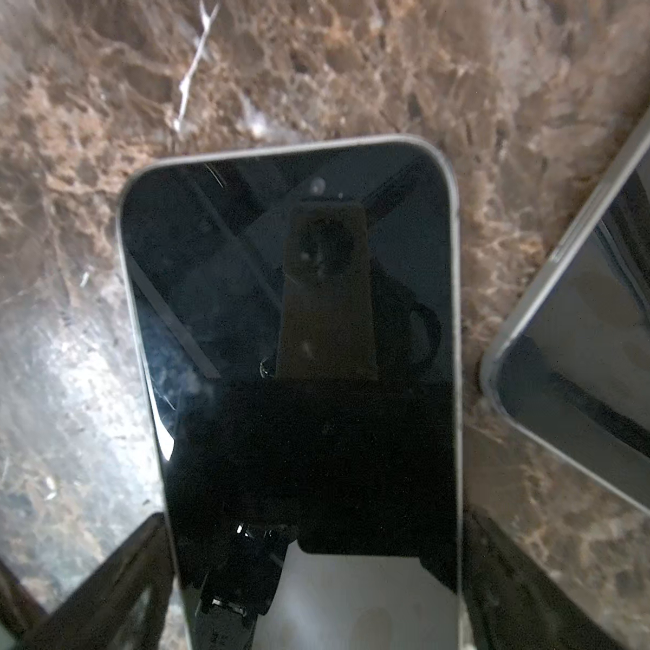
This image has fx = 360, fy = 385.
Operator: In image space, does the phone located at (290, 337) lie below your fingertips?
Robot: No.
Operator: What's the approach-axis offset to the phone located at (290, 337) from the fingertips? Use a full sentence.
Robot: The along-axis distance from the fingertips to the phone located at (290, 337) works out to 1 centimeter.
